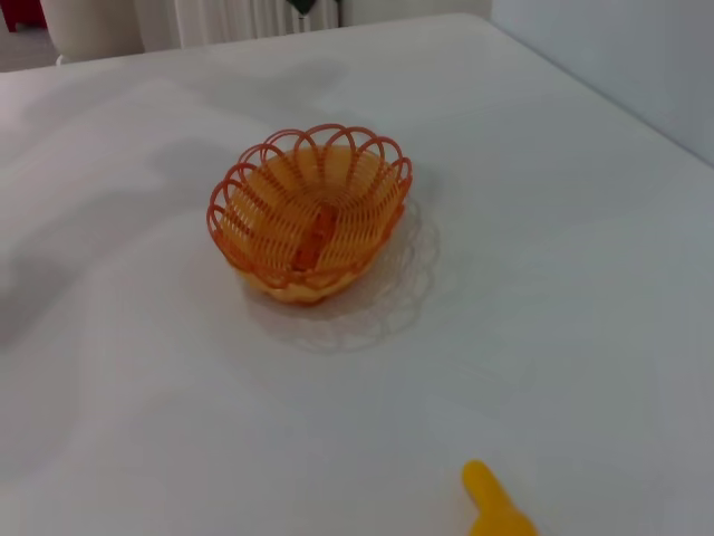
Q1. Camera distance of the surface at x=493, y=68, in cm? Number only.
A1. 70.1

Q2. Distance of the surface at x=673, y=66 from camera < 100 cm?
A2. Yes

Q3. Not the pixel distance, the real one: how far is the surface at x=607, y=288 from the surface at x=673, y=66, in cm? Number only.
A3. 24.8

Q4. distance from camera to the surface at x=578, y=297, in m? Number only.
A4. 0.417

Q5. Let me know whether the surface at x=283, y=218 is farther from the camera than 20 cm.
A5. Yes

